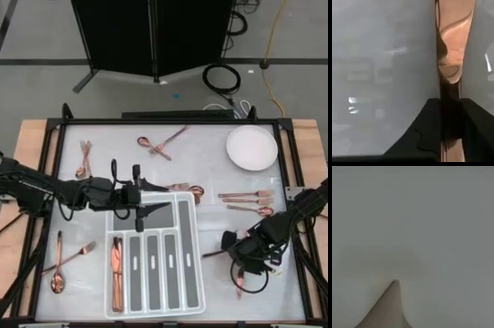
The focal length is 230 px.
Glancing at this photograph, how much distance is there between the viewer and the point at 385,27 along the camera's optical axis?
0.318 ft

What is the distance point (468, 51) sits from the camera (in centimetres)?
10.0

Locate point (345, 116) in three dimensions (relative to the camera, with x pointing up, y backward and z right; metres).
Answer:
(-0.017, -0.110, -0.032)

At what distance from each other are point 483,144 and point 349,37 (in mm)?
70

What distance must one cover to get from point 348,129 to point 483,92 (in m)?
0.066

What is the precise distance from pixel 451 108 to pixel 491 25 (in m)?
0.040

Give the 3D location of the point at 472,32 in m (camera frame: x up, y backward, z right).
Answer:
(0.022, -0.098, 0.026)

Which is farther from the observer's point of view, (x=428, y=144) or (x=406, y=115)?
(x=406, y=115)

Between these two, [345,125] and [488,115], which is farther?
[345,125]

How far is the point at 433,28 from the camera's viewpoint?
0.319ft

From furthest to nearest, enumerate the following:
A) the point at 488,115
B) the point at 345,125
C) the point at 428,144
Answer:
the point at 345,125 > the point at 488,115 > the point at 428,144

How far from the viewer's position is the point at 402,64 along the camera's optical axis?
0.100 meters

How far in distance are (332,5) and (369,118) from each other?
53 mm

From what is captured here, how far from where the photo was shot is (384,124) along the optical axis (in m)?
0.108

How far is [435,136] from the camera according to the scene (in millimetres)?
70

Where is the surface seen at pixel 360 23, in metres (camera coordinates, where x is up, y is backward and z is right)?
(0.025, -0.098, -0.023)

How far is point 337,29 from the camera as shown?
0.325 ft

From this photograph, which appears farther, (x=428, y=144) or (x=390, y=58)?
(x=390, y=58)

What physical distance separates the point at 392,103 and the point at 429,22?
0.040 meters

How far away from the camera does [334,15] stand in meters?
0.097

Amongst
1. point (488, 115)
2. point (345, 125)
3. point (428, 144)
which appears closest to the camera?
point (428, 144)

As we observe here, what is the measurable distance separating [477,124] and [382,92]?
0.153 ft

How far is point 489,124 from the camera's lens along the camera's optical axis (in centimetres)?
7.7
